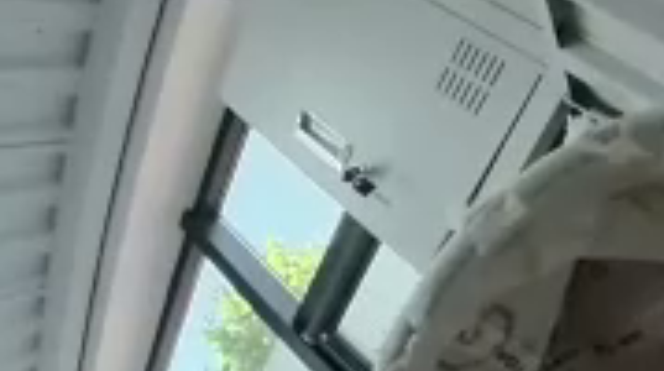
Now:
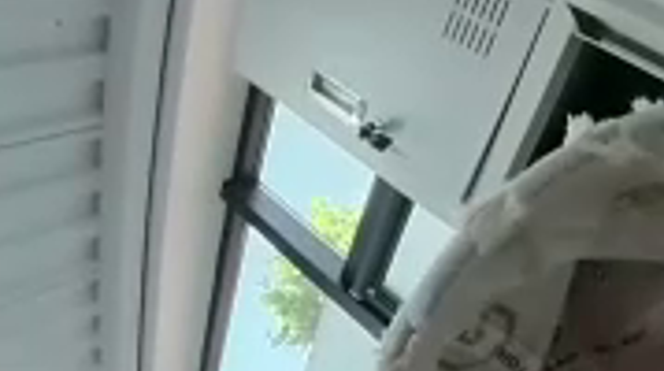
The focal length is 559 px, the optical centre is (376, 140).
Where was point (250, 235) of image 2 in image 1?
[204, 268]
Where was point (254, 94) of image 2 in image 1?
[228, 126]
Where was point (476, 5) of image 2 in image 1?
[471, 64]
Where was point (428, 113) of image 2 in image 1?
[413, 162]
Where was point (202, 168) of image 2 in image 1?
[166, 194]
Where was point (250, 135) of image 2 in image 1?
[217, 167]
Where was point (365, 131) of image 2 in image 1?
[348, 174]
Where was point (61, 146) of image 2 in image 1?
[24, 156]
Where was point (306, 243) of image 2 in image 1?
[261, 281]
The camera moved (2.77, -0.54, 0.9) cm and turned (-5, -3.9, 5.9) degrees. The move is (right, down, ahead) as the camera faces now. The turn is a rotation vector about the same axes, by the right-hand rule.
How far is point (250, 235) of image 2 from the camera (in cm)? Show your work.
In image 1: (204, 268)
Lens distortion: small
With the camera's turn undone = (204, 268) rotated by (5, 3.9, -5.9) degrees = (258, 230)
Parallax in x = 258 − 250 = 8 px, too small to triangulate
Estimated depth ≈ 225.0 cm
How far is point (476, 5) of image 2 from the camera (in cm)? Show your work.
In image 1: (471, 64)
Lens distortion: small
With the camera's turn undone = (471, 64) rotated by (5, 3.9, -5.9) degrees = (501, 1)
Parallax in x = 501 − 476 = 25 px
Pixels from centre = 501 − 376 = 125 px
Depth = (focal length × move right − pixels from centre × move ahead) / parallax = (559 × 2.77 − 125 × 0.9) / 25 = (1548.43 − 112.5) / 25 = 1435.93 / 25 = 57.4 cm
